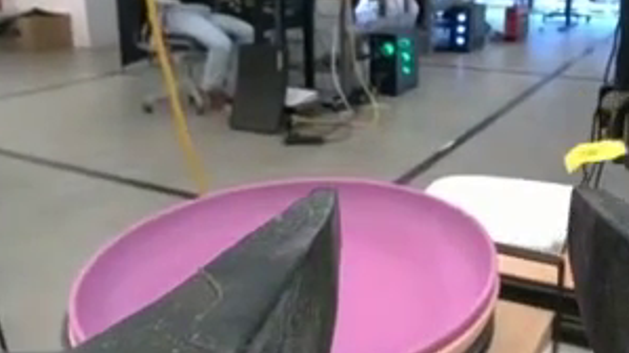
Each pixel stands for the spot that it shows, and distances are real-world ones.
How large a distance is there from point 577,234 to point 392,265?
0.832 ft

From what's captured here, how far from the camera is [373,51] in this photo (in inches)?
178.09

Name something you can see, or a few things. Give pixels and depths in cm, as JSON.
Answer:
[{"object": "purple plate", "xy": [411, 274], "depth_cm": 34.0}]

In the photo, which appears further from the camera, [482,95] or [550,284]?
[482,95]

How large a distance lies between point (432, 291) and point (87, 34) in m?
6.148

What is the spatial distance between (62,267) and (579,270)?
256.8 cm

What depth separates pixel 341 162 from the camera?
10.812 feet

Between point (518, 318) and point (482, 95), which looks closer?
point (518, 318)

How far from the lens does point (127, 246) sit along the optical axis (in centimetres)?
35.4

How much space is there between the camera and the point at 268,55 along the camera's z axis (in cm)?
380.6

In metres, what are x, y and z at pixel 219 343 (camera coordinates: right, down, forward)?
(-0.008, 0.015, 0.064)

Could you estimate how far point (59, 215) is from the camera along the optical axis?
2.920 metres

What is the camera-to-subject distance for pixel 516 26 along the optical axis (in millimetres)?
5275

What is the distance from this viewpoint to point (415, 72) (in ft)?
15.356

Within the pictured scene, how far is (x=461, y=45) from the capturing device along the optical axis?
17.675 feet

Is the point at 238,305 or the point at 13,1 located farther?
the point at 13,1

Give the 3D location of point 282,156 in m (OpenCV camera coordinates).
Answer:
(-0.146, -0.106, 3.445)

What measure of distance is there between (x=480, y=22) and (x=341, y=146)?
7.951 ft
